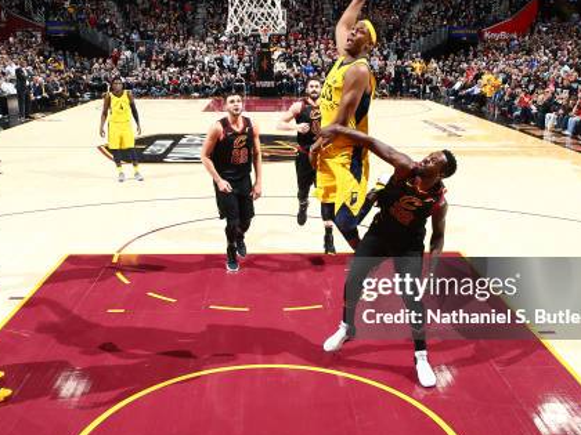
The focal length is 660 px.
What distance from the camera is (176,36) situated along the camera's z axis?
108ft

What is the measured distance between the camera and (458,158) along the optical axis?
1404cm

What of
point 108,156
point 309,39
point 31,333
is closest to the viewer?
point 31,333

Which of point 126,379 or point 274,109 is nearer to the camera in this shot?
point 126,379

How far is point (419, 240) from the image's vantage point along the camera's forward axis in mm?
4582

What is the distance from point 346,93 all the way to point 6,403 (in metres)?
3.04

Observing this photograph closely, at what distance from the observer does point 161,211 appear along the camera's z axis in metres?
9.34

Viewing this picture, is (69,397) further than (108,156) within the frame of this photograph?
No

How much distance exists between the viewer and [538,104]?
1878 cm

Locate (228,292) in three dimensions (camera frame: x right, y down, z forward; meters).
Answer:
(-0.59, 0.71, 6.28)

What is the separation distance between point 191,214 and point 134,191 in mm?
1833

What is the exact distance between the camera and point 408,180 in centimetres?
434

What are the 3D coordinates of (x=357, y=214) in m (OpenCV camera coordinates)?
(0.47, -0.02, 4.68)

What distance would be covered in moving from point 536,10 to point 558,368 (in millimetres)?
31190

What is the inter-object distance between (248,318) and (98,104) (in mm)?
21128

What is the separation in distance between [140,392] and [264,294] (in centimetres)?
200

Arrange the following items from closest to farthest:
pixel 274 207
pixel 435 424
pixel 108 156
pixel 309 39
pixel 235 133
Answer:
pixel 435 424, pixel 235 133, pixel 274 207, pixel 108 156, pixel 309 39

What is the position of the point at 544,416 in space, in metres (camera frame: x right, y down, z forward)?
(1.59, 1.25, 4.22)

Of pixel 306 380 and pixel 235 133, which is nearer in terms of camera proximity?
pixel 306 380

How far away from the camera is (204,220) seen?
8.96 meters

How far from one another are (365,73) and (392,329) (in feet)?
7.20

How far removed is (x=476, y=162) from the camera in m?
13.5

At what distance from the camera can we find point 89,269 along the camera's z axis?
6.82 m
